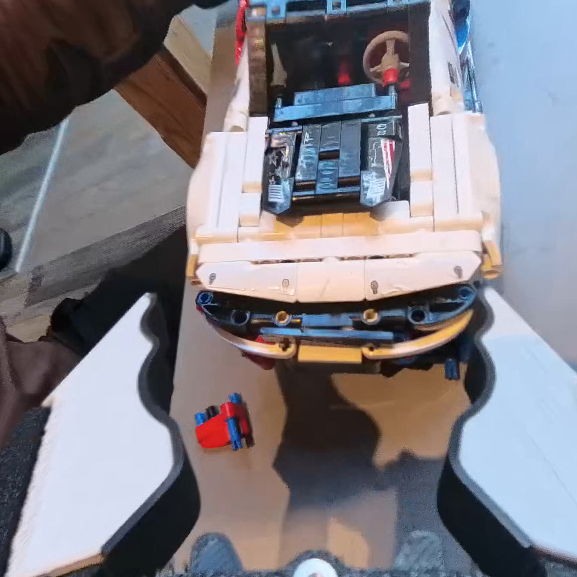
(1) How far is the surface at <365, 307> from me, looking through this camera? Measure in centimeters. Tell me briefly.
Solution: The distance between the lens and the surface at <365, 307> is 14.1 centimeters.
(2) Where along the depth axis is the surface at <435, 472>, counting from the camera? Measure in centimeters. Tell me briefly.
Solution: The camera sees the surface at <435, 472> at a depth of 15.4 centimeters.
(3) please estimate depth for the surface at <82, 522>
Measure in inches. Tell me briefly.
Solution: The camera is separated from the surface at <82, 522> by 2.4 inches.
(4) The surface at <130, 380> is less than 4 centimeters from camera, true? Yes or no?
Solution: No.
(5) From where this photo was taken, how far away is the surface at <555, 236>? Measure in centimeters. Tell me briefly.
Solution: The surface at <555, 236> has a depth from the camera of 17.0 centimeters.
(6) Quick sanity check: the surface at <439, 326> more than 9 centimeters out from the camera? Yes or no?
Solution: Yes.
